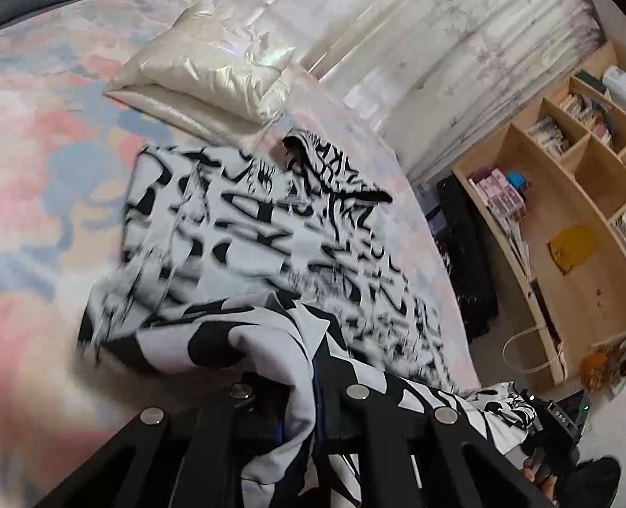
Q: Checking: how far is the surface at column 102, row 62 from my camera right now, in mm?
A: about 326 millimeters
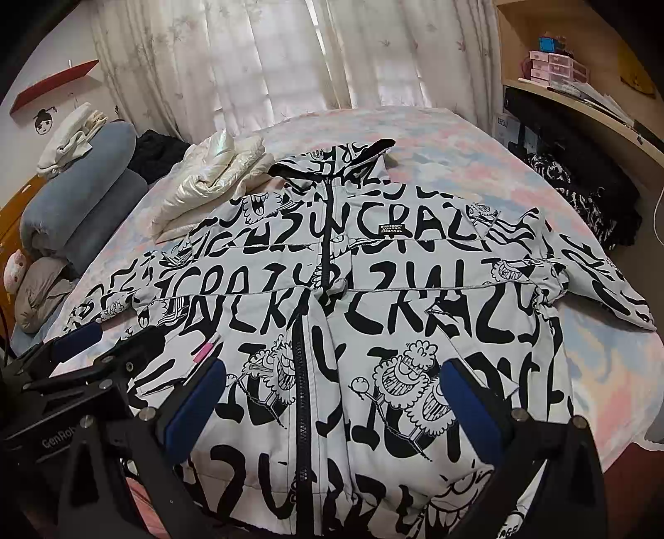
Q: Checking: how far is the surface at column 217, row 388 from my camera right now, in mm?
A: about 98 millimeters
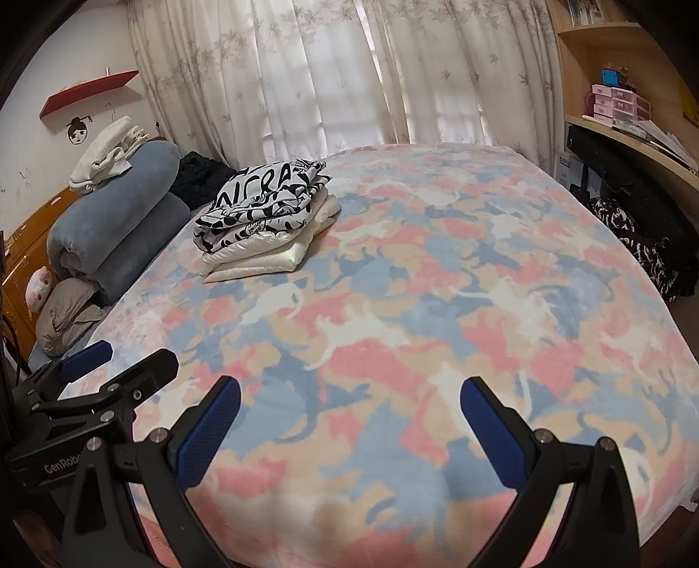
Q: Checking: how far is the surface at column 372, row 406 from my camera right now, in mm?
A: about 282 millimeters
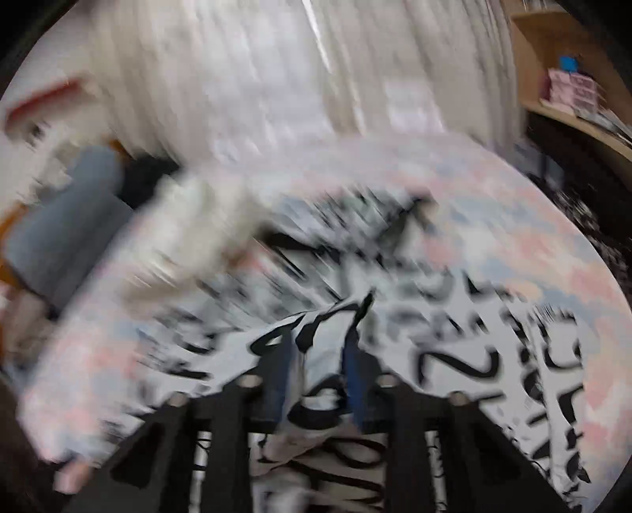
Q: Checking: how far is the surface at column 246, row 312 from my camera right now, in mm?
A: about 343 millimeters
